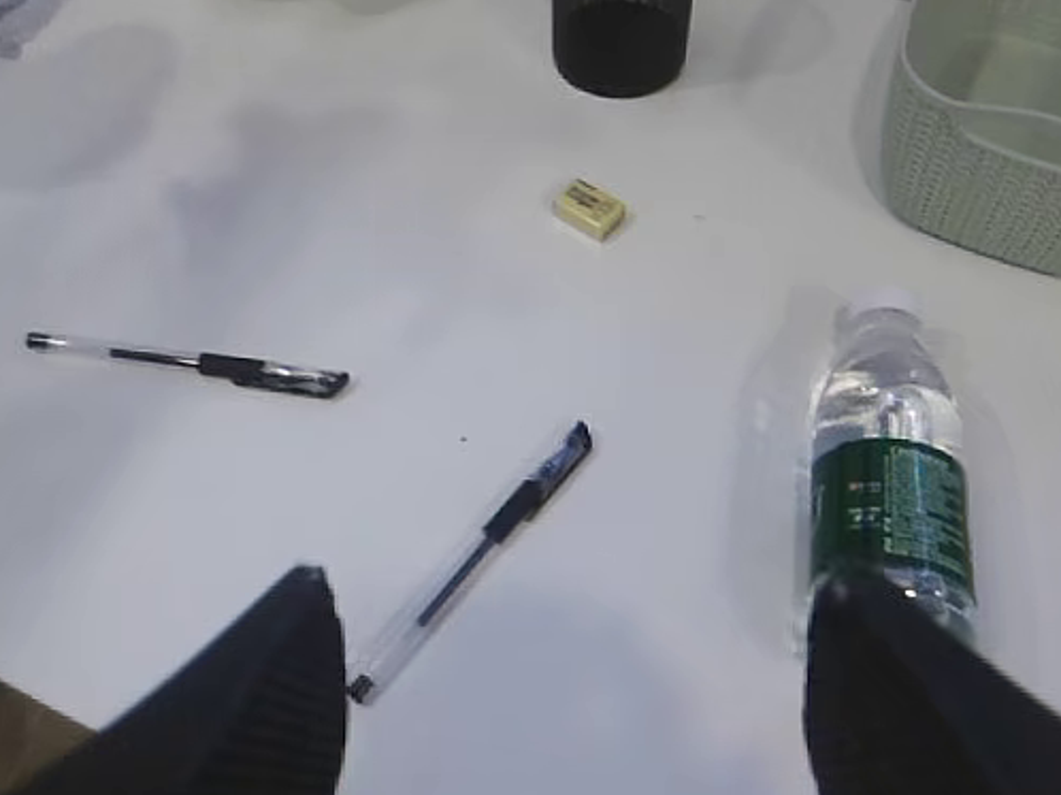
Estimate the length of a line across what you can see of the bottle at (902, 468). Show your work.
Physical span ≈ 5.6 cm
Edge pixels: (811, 473), (960, 466)
Apparent span = √((960 − 811)² + (473 − 466)²) = 149 px
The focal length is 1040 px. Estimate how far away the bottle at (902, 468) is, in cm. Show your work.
Depth = focal length × physical span / apparent span = 1040 × 5.6 / 149 = 39.1 cm
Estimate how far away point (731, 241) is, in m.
0.540
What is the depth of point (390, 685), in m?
0.407
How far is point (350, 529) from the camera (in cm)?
44.4
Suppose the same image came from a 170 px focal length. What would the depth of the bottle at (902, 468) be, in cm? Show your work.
Depth = focal length × physical span / apparent span = 170 × 5.6 / 149 = 6.4 cm
